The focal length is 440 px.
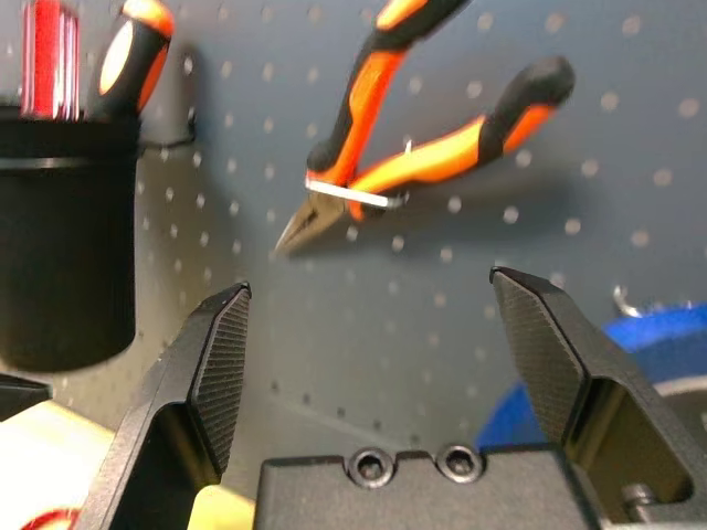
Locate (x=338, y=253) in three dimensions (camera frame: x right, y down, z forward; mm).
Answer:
(-6, -7, 239)

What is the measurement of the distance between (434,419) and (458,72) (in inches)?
7.25

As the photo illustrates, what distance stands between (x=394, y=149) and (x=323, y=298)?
94 millimetres

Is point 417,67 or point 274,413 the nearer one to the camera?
point 417,67

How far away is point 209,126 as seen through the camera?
0.815 feet

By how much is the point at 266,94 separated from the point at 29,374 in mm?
181

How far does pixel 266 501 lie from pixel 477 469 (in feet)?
0.094

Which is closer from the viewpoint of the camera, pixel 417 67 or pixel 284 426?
pixel 417 67

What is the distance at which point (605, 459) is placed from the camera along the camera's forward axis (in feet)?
0.265

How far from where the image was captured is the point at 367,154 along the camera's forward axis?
214mm

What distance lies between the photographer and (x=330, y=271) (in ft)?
0.801

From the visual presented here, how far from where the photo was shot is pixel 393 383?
0.254 meters

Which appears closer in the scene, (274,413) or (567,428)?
(567,428)

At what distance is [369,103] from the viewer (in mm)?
164

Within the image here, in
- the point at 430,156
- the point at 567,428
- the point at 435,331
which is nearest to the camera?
the point at 567,428

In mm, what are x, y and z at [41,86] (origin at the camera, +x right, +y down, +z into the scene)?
(-145, -84, 201)

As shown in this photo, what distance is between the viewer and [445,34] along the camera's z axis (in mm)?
184

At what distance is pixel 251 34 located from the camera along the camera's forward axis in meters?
0.220

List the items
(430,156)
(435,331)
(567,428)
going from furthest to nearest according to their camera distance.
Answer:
(435,331) > (430,156) > (567,428)

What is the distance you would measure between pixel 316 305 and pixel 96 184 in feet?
0.418

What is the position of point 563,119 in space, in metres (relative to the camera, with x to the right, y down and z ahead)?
(0.086, -0.059, 0.175)

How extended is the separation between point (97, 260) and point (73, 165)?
47 mm

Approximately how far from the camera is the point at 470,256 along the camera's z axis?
0.210m
